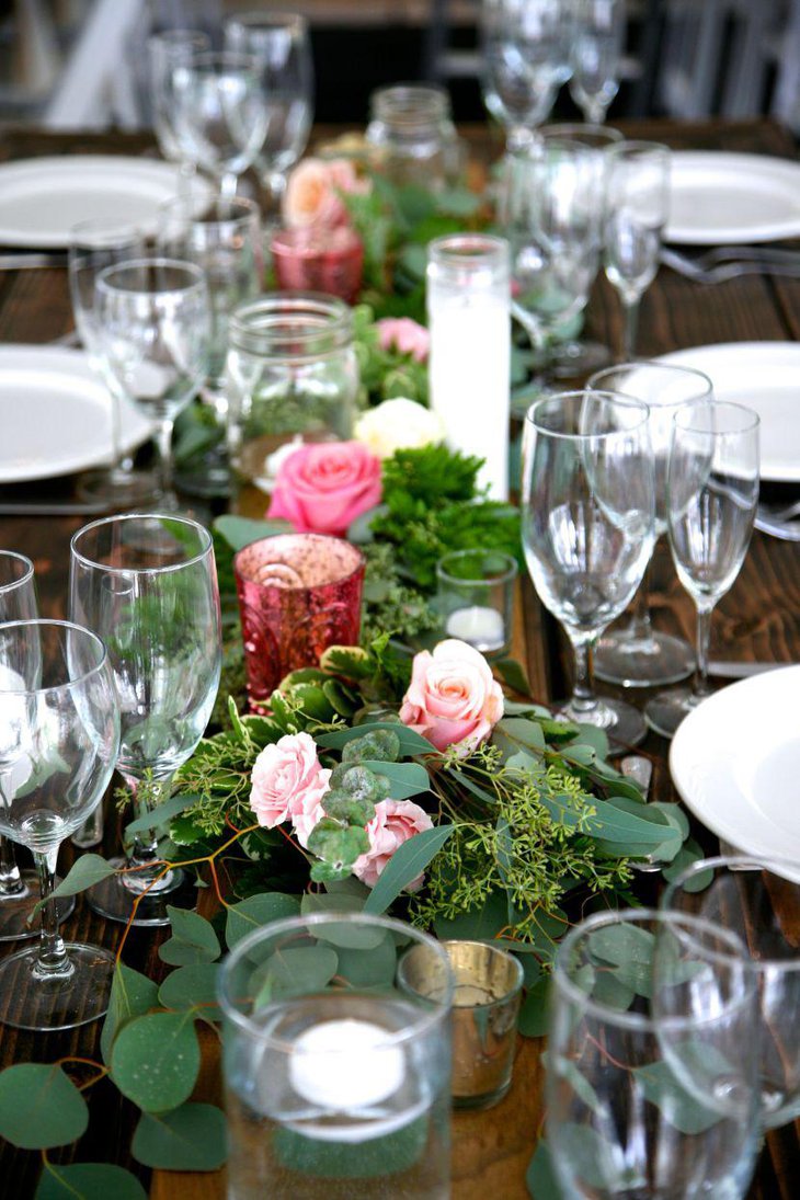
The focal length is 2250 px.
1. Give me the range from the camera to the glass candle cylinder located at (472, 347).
1453 mm
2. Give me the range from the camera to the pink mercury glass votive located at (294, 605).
1210 mm
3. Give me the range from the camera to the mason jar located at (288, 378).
1495 mm
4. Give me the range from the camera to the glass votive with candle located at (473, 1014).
975 mm
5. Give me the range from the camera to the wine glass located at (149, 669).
1111 mm
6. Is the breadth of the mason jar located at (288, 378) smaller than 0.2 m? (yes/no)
Yes
